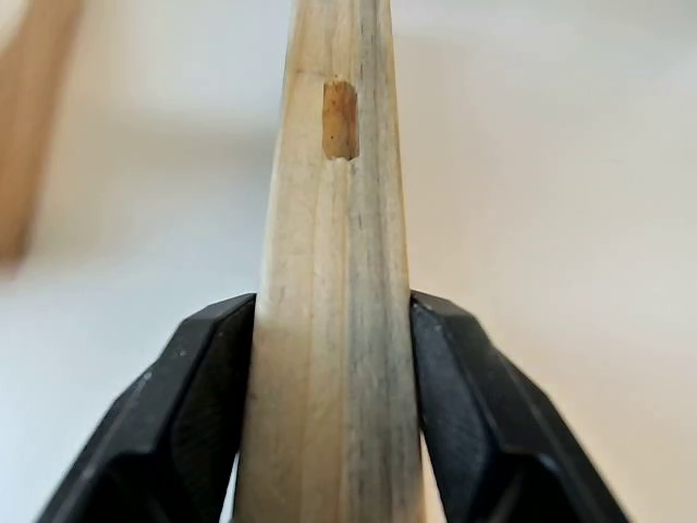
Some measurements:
please estimate depth for the point at (x=375, y=335)
a) 37 centimetres b) 80 centimetres c) 8 centimetres d) 17 centimetres

c)

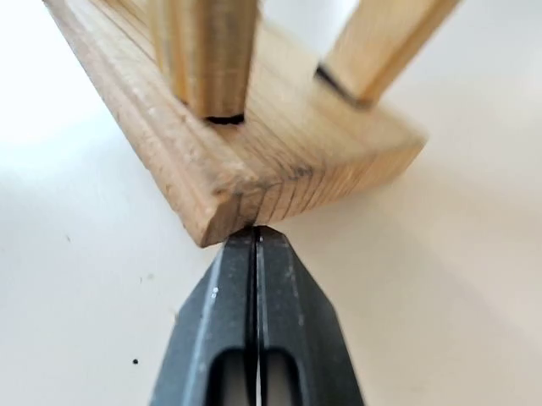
please estimate depth for the point at (x=266, y=123)
a) 10 centimetres b) 15 centimetres

a)

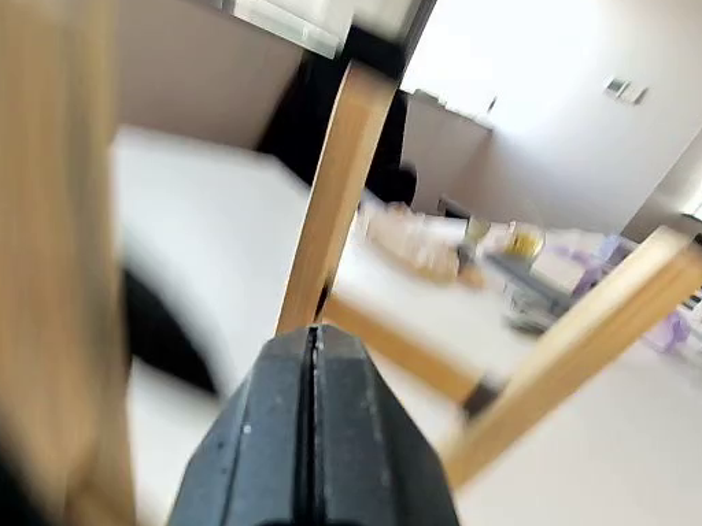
please estimate depth for the point at (x=450, y=248)
a) 112 centimetres b) 77 centimetres c) 237 centimetres d) 163 centimetres

b)

